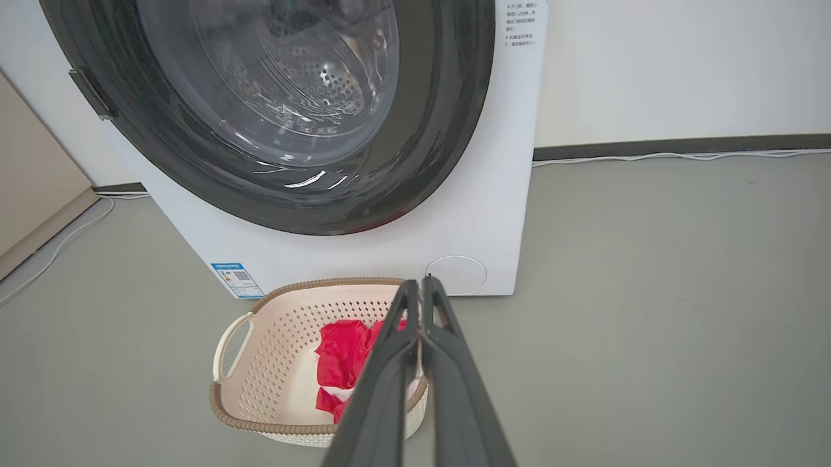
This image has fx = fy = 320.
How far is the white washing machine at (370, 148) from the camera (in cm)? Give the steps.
Real size: about 57.3 cm
Edges: (119, 148), (532, 148)
Size in pixels = 532 - 119 = 413 px
Depth = focal length * real size / size in pixels = 320 * 57.3 / 413 = 44.4 cm
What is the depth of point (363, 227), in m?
0.473
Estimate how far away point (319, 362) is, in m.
0.521
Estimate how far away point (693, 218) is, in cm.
67.3
